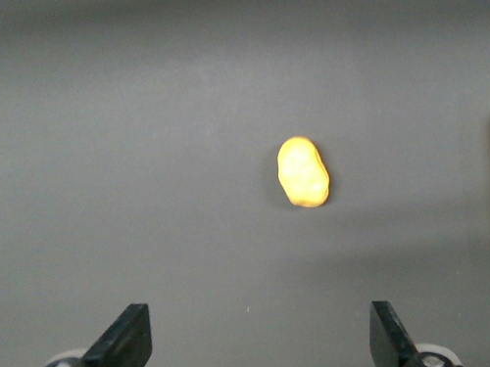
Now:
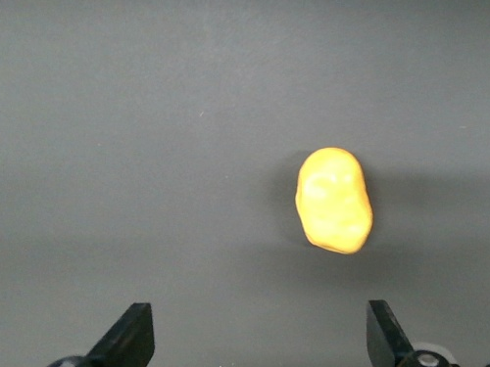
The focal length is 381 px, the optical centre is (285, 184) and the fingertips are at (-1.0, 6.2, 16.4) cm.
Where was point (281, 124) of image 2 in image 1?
[262, 130]
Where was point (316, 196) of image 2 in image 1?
[289, 169]
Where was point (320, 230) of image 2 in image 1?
[296, 190]
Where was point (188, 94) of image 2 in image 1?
[198, 121]
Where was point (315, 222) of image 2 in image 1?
[292, 186]
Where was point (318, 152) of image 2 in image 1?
[286, 142]
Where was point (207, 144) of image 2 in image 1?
[214, 151]
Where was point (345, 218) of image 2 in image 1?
[310, 179]
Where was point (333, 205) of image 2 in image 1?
[301, 172]
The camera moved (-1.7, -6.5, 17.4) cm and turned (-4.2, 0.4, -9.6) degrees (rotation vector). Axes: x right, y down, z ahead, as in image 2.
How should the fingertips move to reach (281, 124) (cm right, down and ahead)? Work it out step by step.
In image 1: (262, 130)
Lens distortion: small, but there's too little parallax to triangulate reliably
Depth ~ 34.9 cm
Right of the camera = (x - centre x) * depth / focal length = (281 - 285) * 34.9 / 381 = -0.4 cm
Down from the camera = (y - centre y) * depth / focal length = (124 - 184) * 34.9 / 381 = -5.5 cm
From the fingertips = (right, down, depth) - fingertips = (-0.4, -5.5, 34.9) - (-1.0, 6.2, 16.4) = (0.6, -11.7, 18.5) cm
Between the fingers? no
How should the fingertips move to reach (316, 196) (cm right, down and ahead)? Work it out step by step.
In image 1: (289, 169)
Lens distortion: small
Corrected for the turn = (289, 169) rotated by (4.2, -0.4, 9.6) degrees = (291, 142)
Parallax in y = 142 - 196 = -54 px
Pixels from centre = 142 - 184 = -42 px
Depth = (focal length * move down - pixels from centre * move ahead) / parallax = (381 * (-6.5) - (-42) * 17.4) / (-54) = (-2476.5 - (-730.8)) / (-54) = -1745.7 / (-54) = 32.3 cm
Right of the camera = (x - centre x) * depth / focal length = (316 - 285) * 32.3 / 381 = 2.6 cm
Down from the camera = (y - centre y) * depth / focal length = (196 - 184) * 32.3 / 381 = 1.0 cm
From the fingertips = (right, down, depth) - fingertips = (2.6, 1.0, 32.3) - (-1.0, 6.2, 16.4) = (3.6, -5.2, 15.9) cm
Between the fingers? no
